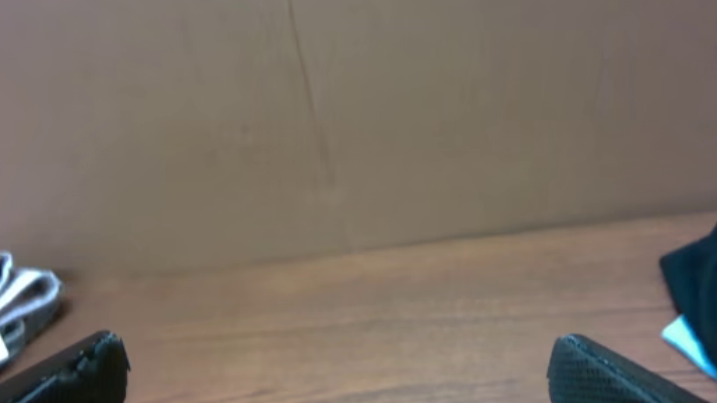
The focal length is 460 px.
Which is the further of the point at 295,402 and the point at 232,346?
the point at 232,346

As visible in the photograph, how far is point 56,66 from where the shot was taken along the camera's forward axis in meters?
0.57

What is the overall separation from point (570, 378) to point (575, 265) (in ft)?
1.83

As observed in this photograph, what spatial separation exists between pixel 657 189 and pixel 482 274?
0.27 metres

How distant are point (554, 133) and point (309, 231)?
369 mm

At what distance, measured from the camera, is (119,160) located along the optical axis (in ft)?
2.12

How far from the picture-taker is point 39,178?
0.68 meters

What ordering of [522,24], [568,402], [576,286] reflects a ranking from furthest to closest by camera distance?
[576,286]
[522,24]
[568,402]

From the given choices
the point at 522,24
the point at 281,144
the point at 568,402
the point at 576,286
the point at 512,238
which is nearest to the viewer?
the point at 568,402

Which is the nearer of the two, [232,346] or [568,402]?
[568,402]

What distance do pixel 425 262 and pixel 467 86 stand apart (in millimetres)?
251

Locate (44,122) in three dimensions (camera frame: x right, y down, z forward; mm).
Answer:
(-450, -113, 620)

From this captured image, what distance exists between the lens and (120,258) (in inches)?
29.77

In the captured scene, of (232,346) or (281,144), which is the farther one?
(281,144)

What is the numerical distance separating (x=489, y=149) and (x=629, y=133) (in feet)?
0.57

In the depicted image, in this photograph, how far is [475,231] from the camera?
681mm

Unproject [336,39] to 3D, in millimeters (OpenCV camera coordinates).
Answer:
(-27, -194, 539)

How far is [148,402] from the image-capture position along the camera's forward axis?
0.53 m

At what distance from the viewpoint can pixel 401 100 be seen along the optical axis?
1.893 ft

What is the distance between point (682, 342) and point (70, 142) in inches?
31.15

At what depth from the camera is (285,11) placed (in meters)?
0.52

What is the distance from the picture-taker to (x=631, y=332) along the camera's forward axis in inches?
19.26

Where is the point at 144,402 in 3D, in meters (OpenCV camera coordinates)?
(-0.253, 0.238, 0.527)
